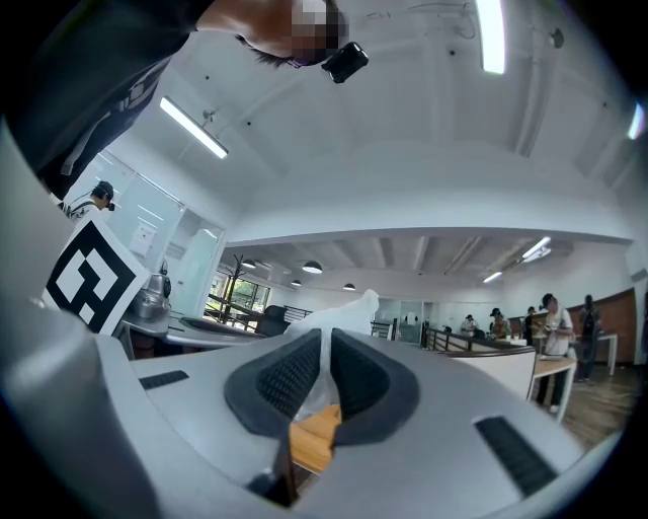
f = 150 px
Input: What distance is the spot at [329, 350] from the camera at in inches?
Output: 3.9 inches
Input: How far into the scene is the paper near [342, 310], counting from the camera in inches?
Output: 4.6 inches
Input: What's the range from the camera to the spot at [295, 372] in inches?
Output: 2.9 inches
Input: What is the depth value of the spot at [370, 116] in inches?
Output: 55.8 inches
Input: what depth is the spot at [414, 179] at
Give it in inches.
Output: 63.4 inches
